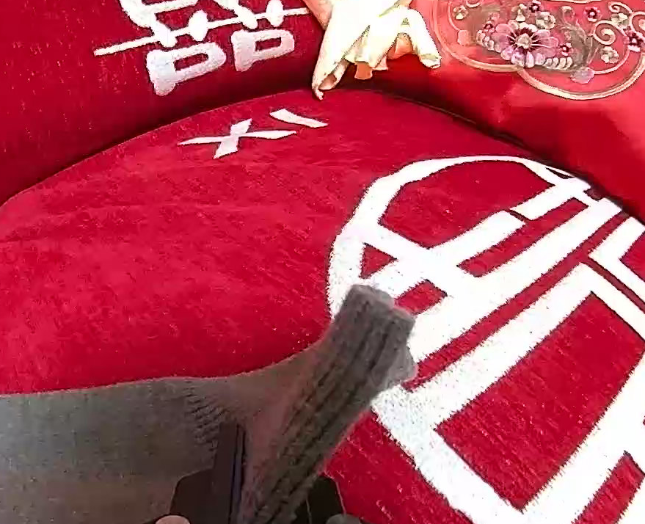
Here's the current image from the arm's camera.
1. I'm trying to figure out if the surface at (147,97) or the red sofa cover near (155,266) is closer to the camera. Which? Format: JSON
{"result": "red sofa cover near (155,266)"}
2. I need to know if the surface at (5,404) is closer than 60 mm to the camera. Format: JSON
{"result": false}
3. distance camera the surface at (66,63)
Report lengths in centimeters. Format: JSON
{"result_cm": 26.0}
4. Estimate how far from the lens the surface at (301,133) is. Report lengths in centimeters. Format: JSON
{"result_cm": 32.8}
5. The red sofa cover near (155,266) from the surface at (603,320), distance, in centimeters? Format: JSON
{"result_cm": 21.6}
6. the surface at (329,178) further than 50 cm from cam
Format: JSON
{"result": false}
